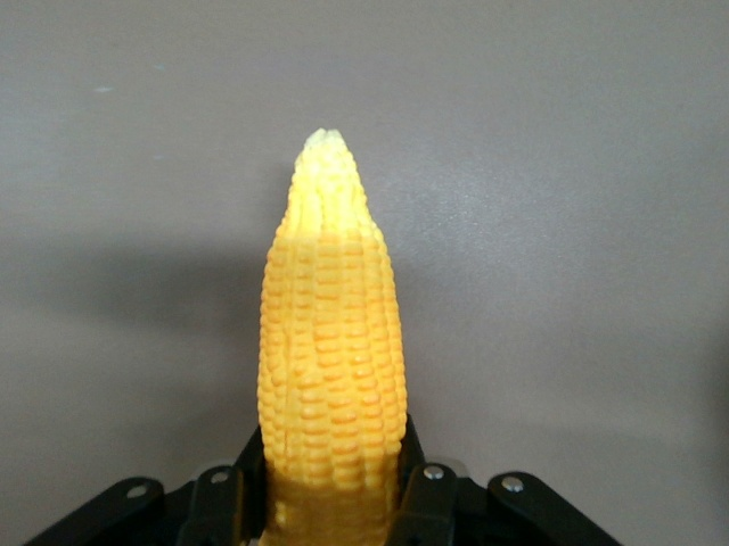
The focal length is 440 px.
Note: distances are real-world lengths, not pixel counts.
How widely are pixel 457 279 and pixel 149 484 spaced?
0.132 metres

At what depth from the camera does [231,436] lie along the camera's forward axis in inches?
7.39

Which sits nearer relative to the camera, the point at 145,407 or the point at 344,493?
the point at 344,493

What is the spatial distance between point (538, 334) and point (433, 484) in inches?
4.05

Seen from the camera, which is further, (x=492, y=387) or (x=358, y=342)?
(x=492, y=387)

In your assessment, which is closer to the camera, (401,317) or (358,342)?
(358,342)

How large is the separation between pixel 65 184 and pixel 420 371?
0.168 m

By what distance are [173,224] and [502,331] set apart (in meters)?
0.147

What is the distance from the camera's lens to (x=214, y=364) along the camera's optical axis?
186mm

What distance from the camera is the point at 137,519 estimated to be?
10.0 cm

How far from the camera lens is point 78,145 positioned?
7.07 inches

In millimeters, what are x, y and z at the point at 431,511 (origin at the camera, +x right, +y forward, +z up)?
(14, 94, -51)

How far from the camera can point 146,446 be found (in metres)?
0.186

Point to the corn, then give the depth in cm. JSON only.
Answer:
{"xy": [330, 342], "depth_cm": 12.3}

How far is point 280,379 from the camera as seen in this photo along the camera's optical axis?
12.4cm

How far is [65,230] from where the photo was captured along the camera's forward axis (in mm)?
181

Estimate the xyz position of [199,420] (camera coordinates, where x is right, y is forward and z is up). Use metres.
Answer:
(-0.071, 0.187, -0.062)

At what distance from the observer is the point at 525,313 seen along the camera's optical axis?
190 millimetres
